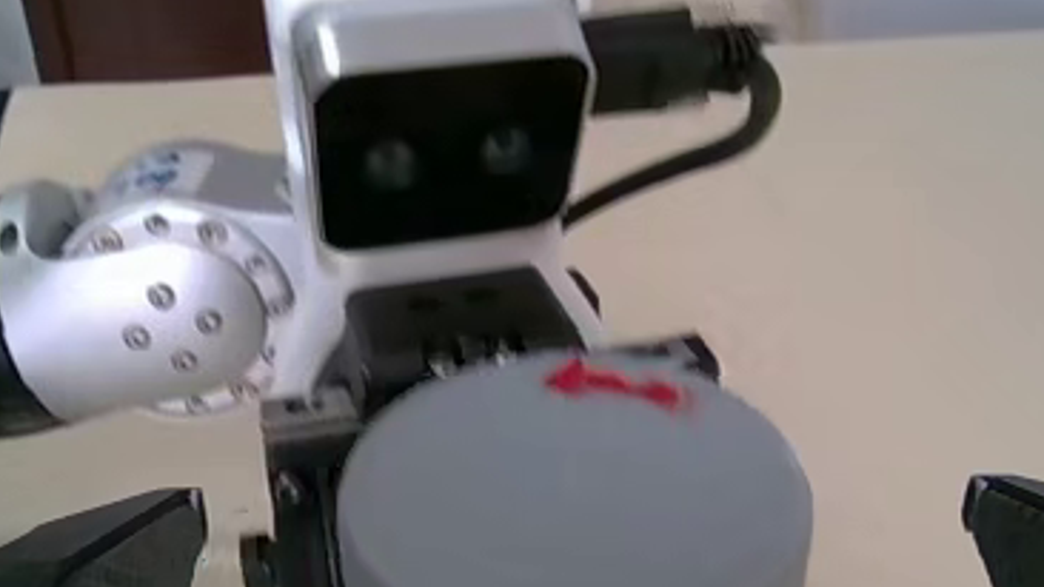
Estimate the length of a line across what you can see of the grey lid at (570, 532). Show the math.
Real size ≈ 4.4 cm
Endpoints: (340, 532), (811, 532)
Apparent size = 811 - 340 = 471 px
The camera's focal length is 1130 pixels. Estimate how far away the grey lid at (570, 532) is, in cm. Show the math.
Depth = focal length · real size / apparent size = 1130 · 4.4 / 471 = 10.6 cm
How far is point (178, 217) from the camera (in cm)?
24.2
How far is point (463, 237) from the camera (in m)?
0.194
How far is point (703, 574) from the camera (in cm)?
10.0
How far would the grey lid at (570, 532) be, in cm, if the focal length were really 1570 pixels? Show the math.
Depth = focal length · real size / apparent size = 1570 · 4.4 / 471 = 14.7 cm
